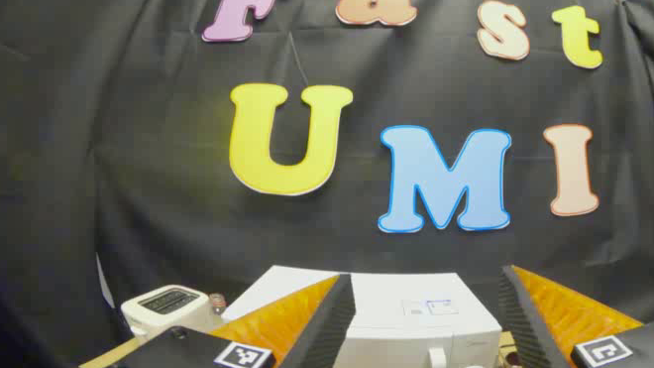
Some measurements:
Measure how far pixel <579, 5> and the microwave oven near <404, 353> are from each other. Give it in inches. 52.9
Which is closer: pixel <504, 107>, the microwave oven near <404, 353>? microwave oven near <404, 353>
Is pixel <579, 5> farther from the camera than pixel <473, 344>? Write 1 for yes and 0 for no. 1
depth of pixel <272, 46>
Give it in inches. 33.9
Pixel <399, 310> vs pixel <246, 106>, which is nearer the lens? pixel <399, 310>
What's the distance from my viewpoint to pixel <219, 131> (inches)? 33.5
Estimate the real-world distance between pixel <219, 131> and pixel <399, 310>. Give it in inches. 26.7
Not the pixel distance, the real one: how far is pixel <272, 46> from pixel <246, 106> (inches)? 8.8
